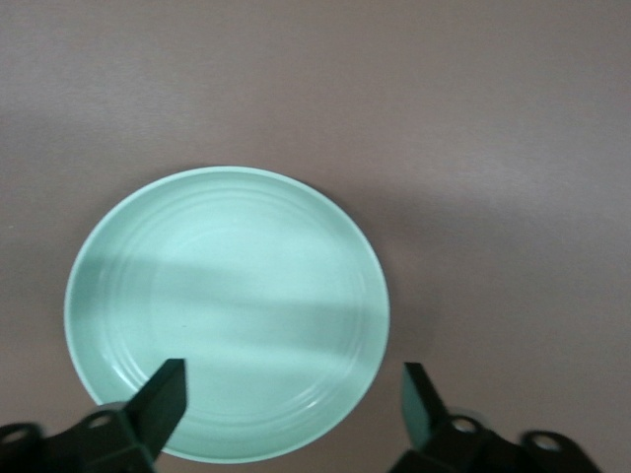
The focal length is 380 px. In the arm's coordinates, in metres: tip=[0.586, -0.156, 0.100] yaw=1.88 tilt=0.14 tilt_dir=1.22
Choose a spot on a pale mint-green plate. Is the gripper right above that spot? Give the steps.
Pale mint-green plate: pixel (231, 270)
Spot straight below the gripper: (287, 306)
Gap right in the image ≈ -0.037 m
Gap up in the image ≈ 0.026 m
Image right, in the arm's axes = (cos(yaw), sin(yaw)) = (cos(1.88), sin(1.88)) = (-0.304, 0.953)
Image up, in the arm's axes = (-sin(yaw), cos(yaw)) = (-0.953, -0.304)
Move = gap right × image right + gap up × image up = -0.037 × (-0.304, 0.953) + 0.026 × (-0.953, -0.304) = (-0.014, -0.043) m
Goal = tip + move = (0.586, -0.156) + (-0.014, -0.043) = (0.572, -0.199) m
Distance to move = √((-0.014)² + (-0.043)²) = 0.045 m
Lined up (within 0.02 m)? 0.045 ≥ 0.02, so no
